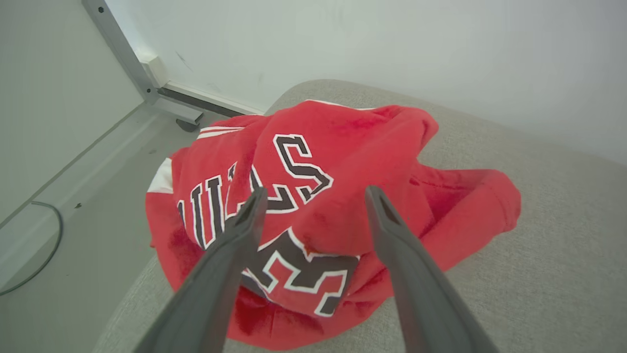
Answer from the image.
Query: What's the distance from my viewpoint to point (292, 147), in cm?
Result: about 17.2 cm
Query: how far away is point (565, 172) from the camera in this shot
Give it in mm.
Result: about 300 mm
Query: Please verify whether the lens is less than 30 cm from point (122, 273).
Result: no
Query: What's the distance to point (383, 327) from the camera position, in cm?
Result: about 19.2 cm
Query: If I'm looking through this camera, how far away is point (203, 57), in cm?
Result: about 64.8 cm
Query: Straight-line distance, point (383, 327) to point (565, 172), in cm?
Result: about 32.2 cm
